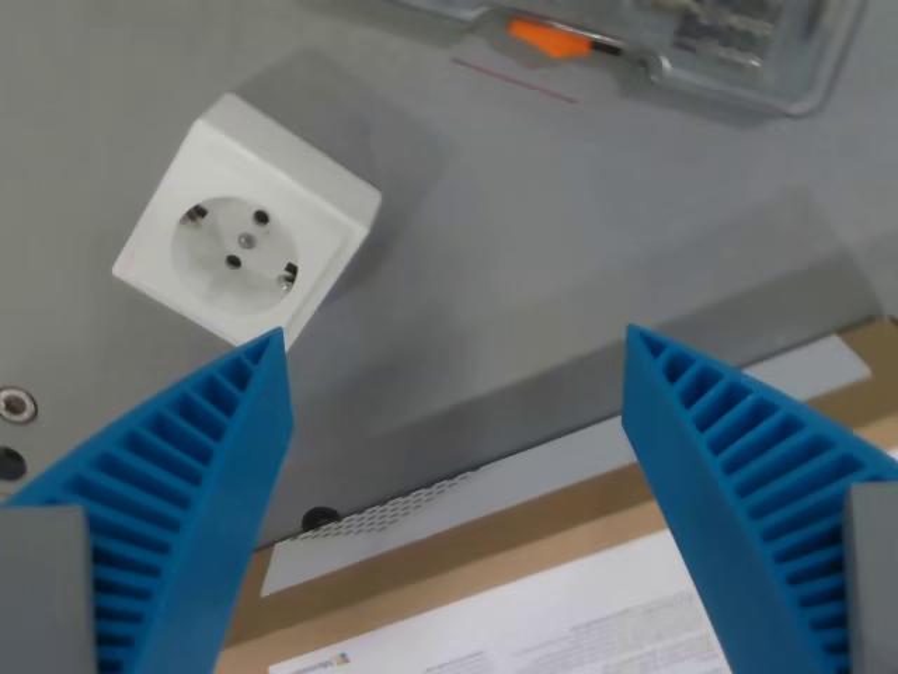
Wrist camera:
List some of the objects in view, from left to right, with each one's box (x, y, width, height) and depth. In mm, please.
1. white power socket: [112, 94, 268, 253], 283 mm
2. cardboard box: [216, 320, 682, 354], 302 mm
3. clear plastic case: [620, 0, 243, 115], 275 mm

